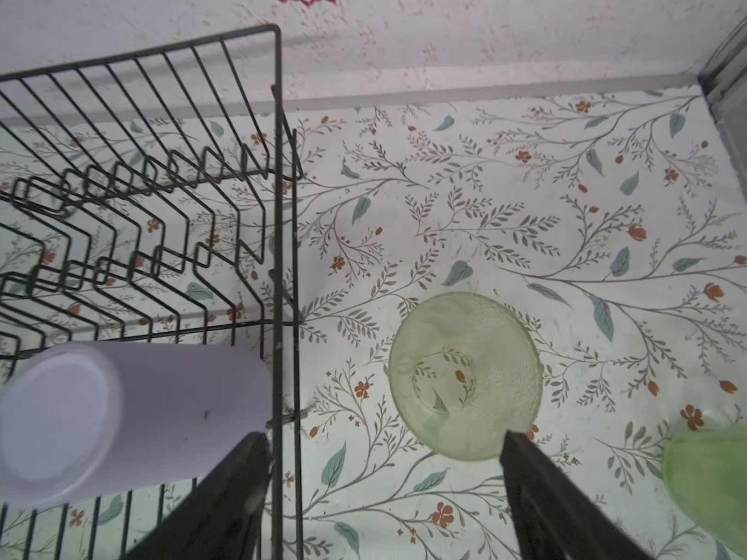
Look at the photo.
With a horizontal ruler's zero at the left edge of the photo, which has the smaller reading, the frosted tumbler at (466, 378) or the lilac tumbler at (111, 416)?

The lilac tumbler.

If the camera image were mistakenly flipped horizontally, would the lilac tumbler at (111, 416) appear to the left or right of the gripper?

Right.

